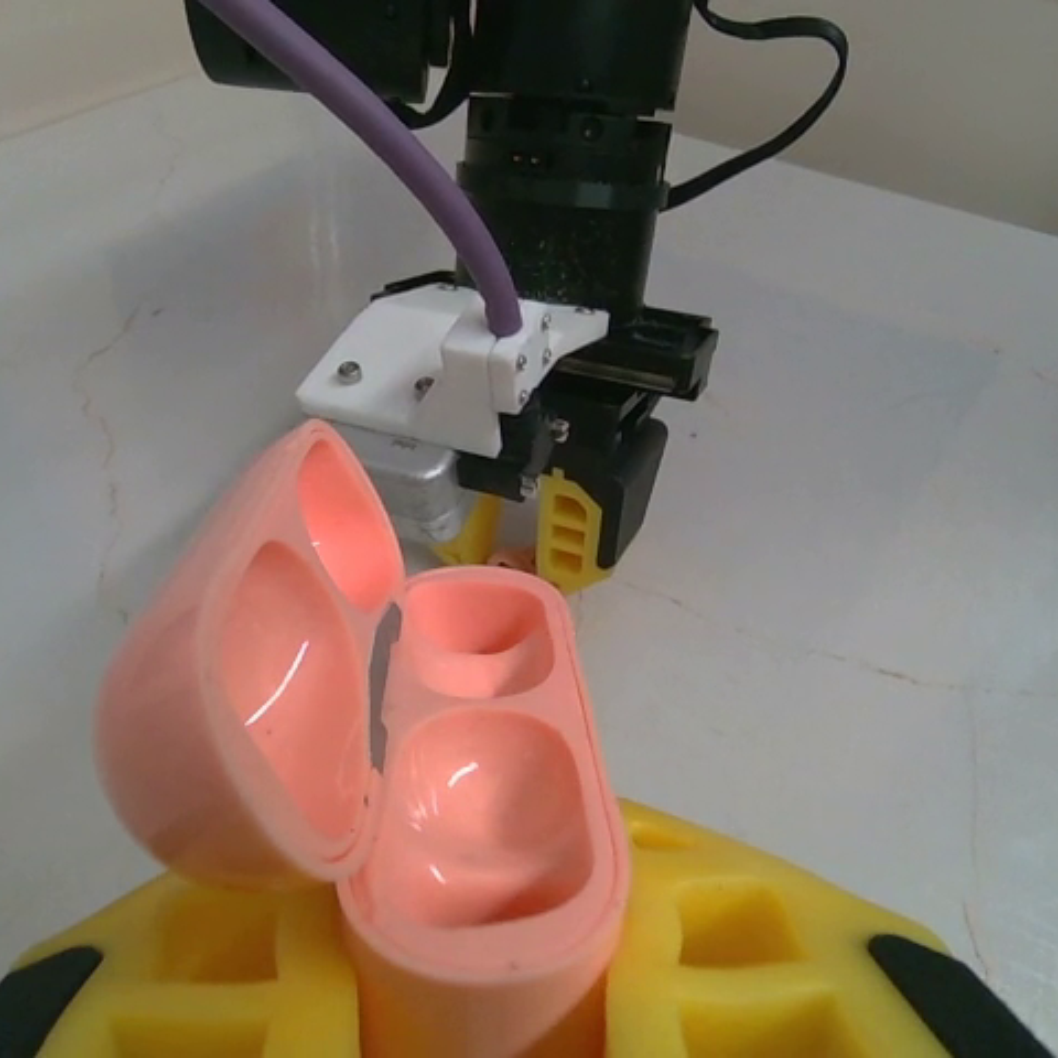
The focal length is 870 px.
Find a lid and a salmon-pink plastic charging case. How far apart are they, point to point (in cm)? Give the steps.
Lid: at (281, 803), depth ≈ 5.9 cm
Salmon-pink plastic charging case: at (477, 860), depth ≈ 7.0 cm
Difference in the image plane ≈ 1.6 cm
Depth difference = 7.0 - 5.9 = 1.1 cm
Straight-line distance = √(difference in the image plane² + depth difference²) = √(1.6² + 1.1²) = 1.9 cm
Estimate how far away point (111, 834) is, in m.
0.233
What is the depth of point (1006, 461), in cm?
38.2
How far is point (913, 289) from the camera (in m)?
0.493
